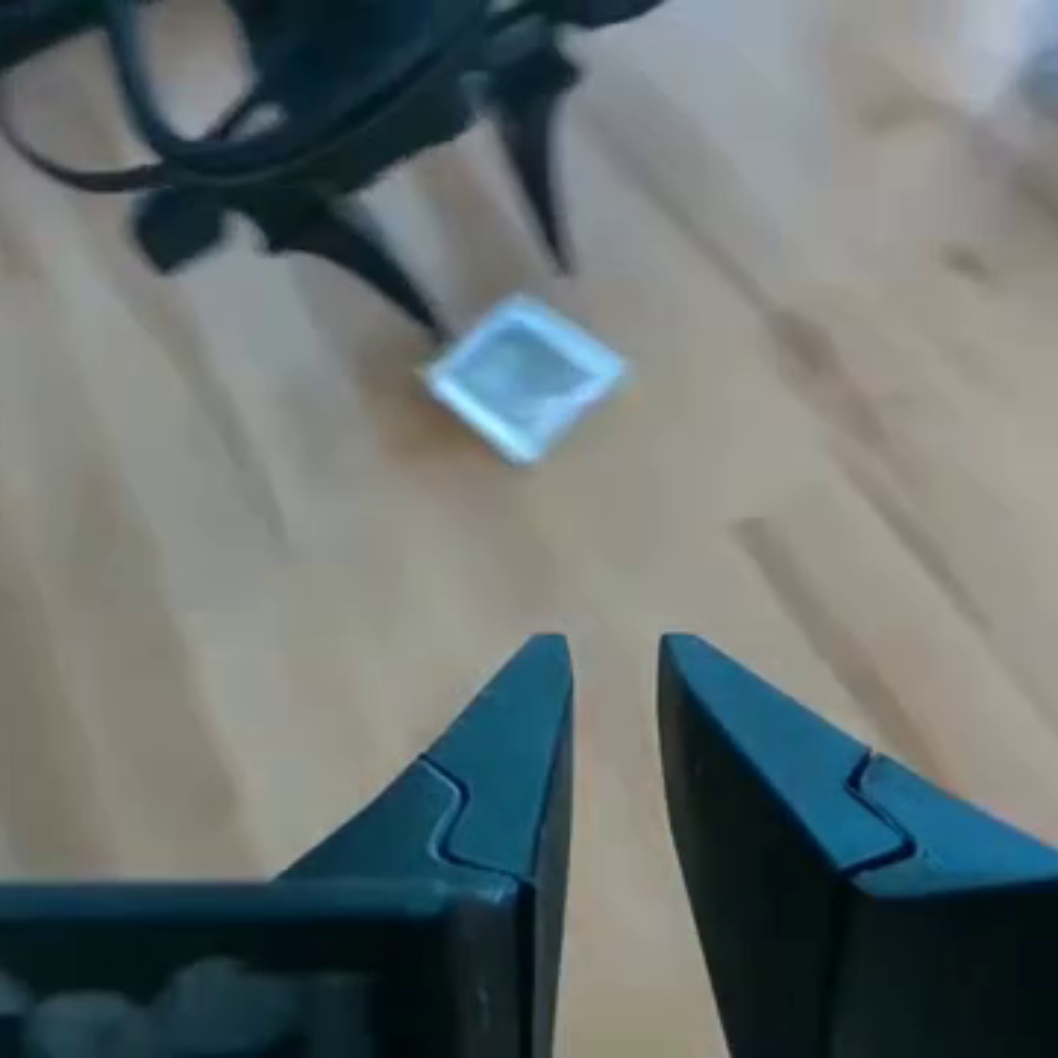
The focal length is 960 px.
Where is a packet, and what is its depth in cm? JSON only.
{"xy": [524, 374], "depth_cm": 34.8}
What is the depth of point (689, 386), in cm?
33.7
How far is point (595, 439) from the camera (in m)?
0.333
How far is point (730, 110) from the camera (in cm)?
39.1
